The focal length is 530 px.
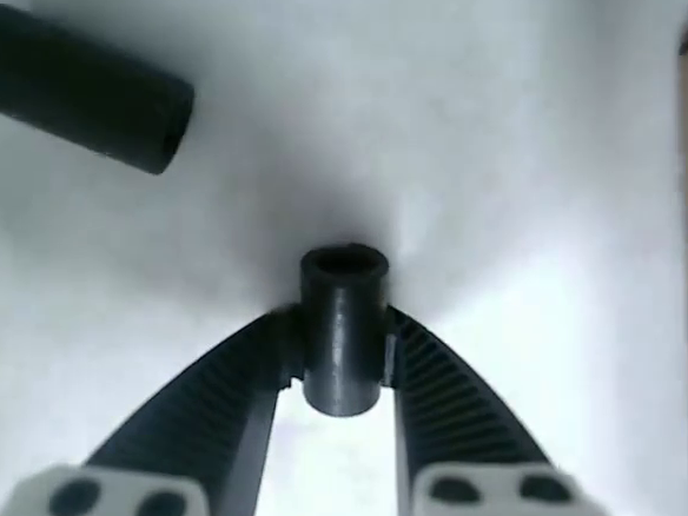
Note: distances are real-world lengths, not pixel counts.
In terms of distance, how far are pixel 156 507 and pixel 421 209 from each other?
7.0cm

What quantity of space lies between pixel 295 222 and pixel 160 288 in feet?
0.115

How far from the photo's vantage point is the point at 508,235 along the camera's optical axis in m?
0.110

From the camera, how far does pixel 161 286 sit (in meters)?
0.119

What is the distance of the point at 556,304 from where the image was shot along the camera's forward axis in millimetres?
117

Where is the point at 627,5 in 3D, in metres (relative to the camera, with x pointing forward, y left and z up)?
(0.090, -0.048, 0.043)

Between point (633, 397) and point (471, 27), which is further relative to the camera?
point (633, 397)

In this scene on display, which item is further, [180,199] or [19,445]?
[19,445]

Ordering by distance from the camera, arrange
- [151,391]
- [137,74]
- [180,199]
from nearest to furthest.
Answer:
[137,74], [180,199], [151,391]

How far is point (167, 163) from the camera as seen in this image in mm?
93

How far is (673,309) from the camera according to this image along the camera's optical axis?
0.382 feet

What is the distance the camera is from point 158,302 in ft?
0.398

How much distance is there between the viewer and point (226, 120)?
101 millimetres

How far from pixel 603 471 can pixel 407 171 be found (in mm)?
98

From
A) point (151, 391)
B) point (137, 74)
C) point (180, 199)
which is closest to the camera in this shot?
point (137, 74)

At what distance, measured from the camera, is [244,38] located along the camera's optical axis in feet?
0.310

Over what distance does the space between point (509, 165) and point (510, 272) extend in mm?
24

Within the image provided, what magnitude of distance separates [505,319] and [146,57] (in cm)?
9.1

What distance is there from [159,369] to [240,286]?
0.032m

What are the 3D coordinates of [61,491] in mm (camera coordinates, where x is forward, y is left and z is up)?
(72, 38, -31)

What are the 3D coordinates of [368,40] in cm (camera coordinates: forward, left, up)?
(9.4, -0.4, 3.9)

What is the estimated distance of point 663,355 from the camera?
0.400ft

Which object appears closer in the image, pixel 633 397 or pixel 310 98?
pixel 310 98
